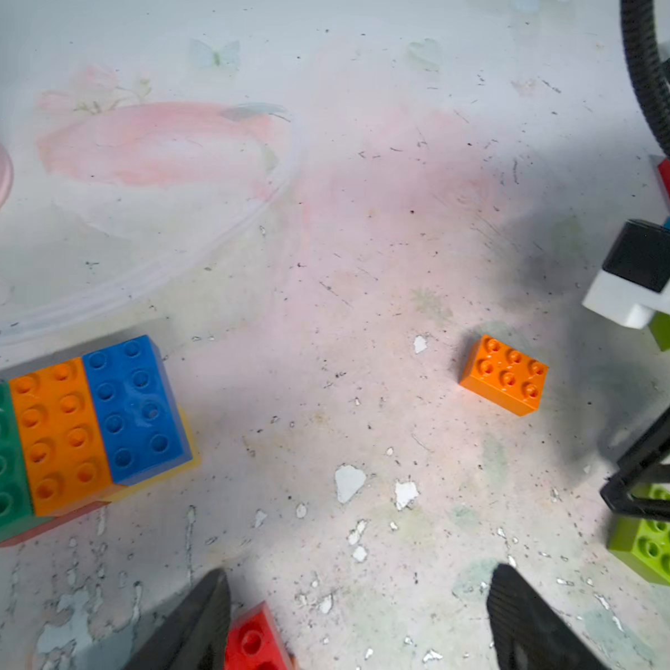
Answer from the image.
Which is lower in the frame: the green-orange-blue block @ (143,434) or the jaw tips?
the jaw tips
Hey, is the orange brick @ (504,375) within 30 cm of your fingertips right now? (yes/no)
yes
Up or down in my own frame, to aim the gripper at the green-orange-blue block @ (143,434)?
down
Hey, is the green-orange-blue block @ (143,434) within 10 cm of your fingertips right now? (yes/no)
no
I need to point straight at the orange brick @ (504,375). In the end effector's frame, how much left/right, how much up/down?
right: 9.1 cm, down: 2.9 cm
